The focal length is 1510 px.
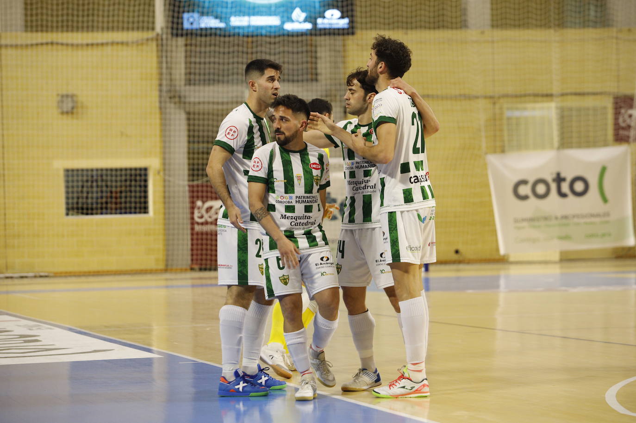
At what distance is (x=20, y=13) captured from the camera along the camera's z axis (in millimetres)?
33812

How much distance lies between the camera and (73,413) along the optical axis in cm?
760

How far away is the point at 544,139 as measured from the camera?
36281 millimetres

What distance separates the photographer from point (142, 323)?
1581 cm

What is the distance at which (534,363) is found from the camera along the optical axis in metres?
10.3

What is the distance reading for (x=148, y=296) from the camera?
22.3m

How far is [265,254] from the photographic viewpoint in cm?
838

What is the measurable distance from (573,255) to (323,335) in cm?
2866

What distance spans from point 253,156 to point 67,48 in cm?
2585

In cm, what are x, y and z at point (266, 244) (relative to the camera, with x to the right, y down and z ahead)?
(-29, 18, 838)

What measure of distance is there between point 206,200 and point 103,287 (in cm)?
751

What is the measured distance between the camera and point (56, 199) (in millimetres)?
33531

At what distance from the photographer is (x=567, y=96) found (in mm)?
36219

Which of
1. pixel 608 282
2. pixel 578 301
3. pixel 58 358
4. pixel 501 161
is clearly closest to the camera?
pixel 58 358

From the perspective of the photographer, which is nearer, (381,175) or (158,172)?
(381,175)

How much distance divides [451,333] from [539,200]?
18683mm

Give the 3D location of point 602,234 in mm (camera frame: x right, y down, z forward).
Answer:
(6015, 485, 32031)

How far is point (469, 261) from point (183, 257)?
6.81 meters

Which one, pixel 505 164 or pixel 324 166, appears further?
pixel 505 164

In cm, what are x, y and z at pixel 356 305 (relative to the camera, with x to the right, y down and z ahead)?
(23, 57, 922)

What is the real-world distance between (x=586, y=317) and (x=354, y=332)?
6810 millimetres

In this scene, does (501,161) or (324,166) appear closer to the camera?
(324,166)

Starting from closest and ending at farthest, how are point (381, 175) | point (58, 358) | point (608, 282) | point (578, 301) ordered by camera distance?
point (381, 175)
point (58, 358)
point (578, 301)
point (608, 282)
